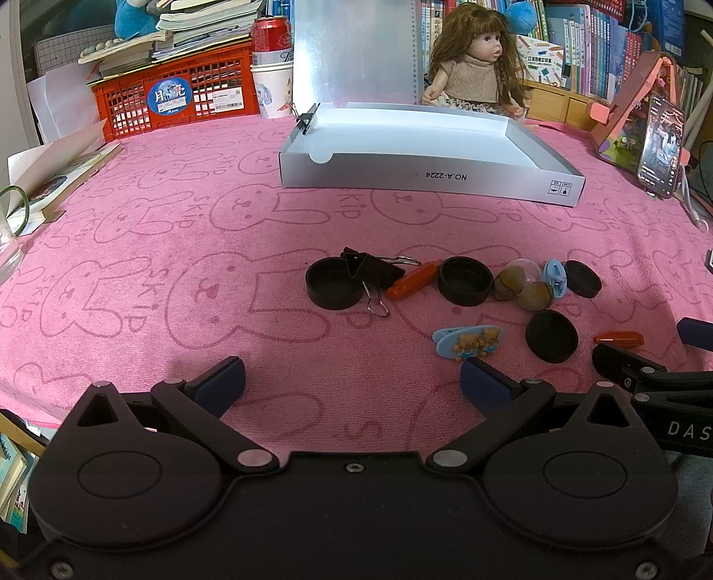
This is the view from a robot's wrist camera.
Operator: How much distance separates the camera from the surface at <387, 134>?
[A] 408 mm [B] 812 mm [C] 205 mm [D] 103 mm
Robot: A
Operator: So how far away from us is the surface at <515, 334> in this picture?
[A] 170 mm [B] 723 mm [C] 350 mm [D] 1491 mm
Robot: A
Operator: If I'm looking through this camera, how far away is the surface at <277, 96>?
[A] 876 mm [B] 263 mm [C] 480 mm
Robot: C
Operator: Give me the depth of the surface at <623, 219>.
[A] 278 mm [B] 517 mm
Robot: A
